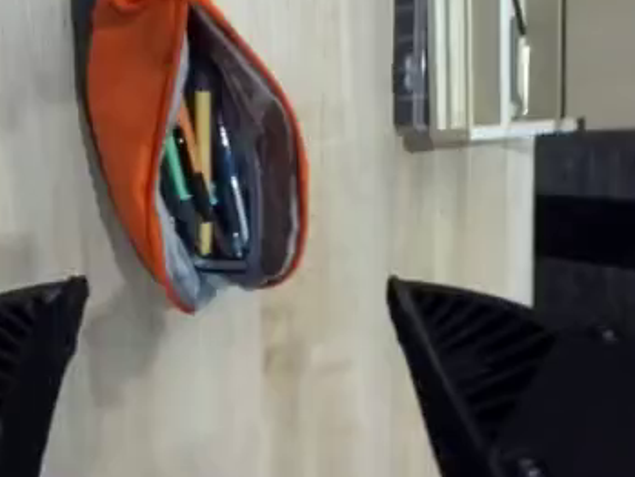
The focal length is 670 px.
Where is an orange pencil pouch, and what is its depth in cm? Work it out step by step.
Pixel: (141, 6)
Endpoints: (99, 152), (279, 89)
Apparent size = √((279 − 99)² + (152 − 89)²) = 191 px
Actual size ≈ 11.4 cm
Depth = focal length × actual size / apparent size = 670 × 11.4 / 191 = 40.0 cm
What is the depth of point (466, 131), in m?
0.502
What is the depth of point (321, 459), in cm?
56.2
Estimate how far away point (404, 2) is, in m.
0.540
